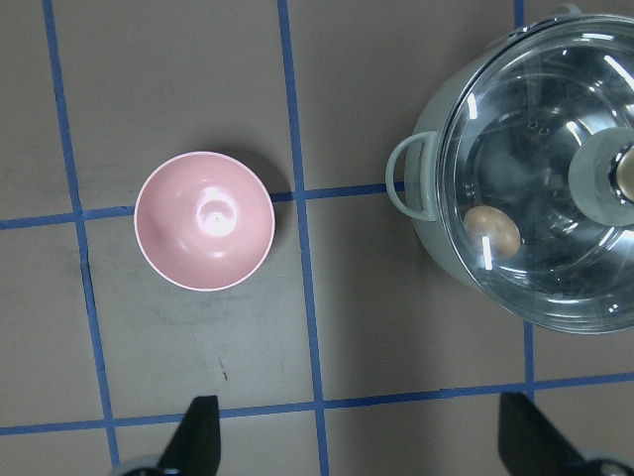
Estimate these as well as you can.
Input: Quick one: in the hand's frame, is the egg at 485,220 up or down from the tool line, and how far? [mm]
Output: 47 millimetres up
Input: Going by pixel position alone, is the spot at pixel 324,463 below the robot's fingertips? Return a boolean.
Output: true
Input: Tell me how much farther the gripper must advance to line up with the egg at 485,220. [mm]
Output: 267 millimetres
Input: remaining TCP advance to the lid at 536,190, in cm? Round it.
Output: 30 centimetres
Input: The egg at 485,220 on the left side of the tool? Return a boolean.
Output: false
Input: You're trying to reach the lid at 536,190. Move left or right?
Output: right
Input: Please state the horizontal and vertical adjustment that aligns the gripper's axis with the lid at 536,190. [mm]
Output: 201 millimetres right; 74 millimetres up
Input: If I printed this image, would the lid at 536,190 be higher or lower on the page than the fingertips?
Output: higher
